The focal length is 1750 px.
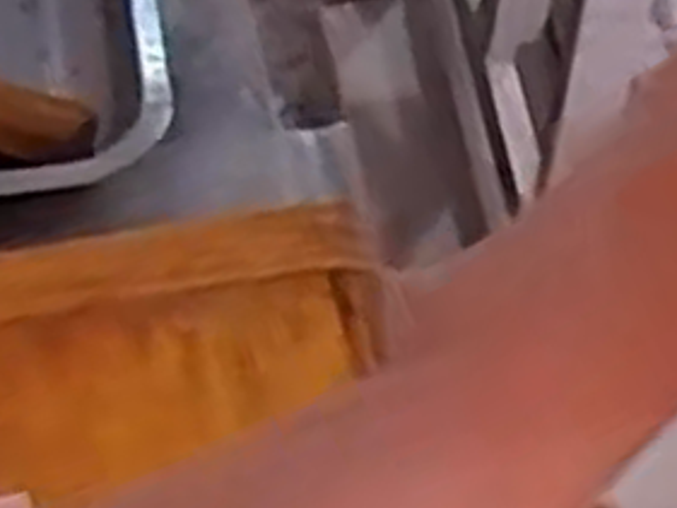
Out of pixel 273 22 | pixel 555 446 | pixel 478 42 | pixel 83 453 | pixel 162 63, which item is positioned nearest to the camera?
pixel 555 446

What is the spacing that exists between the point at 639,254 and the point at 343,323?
0.269 meters

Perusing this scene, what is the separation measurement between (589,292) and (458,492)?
0.161ft

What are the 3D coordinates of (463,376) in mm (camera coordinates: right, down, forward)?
(26, 26, 371)

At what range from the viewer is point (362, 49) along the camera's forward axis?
2024 millimetres

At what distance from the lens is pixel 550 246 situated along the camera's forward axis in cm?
37.2

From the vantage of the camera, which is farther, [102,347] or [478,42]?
[478,42]

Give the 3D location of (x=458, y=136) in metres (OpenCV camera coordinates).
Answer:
(0.124, -0.122, 1.839)

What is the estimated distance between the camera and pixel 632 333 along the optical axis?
0.365 m

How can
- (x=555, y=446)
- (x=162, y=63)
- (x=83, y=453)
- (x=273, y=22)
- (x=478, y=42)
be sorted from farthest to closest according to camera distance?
(x=478, y=42), (x=273, y=22), (x=162, y=63), (x=83, y=453), (x=555, y=446)

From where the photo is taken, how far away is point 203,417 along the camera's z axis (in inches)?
23.59

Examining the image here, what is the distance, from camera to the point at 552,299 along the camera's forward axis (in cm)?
36.7

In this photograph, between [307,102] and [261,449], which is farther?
[307,102]

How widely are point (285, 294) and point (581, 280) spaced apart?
27.1 cm

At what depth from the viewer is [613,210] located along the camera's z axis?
0.366 metres

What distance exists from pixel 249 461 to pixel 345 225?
10.91 inches

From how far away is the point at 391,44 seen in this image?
2.028m

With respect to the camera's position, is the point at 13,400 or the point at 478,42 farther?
the point at 478,42

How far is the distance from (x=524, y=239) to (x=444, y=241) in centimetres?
142.4

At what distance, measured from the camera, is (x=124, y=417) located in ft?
1.962

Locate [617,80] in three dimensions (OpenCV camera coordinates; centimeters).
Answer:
(21.9, -13.7, 141.5)

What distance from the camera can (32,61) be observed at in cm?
73.1

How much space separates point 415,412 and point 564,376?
0.107ft
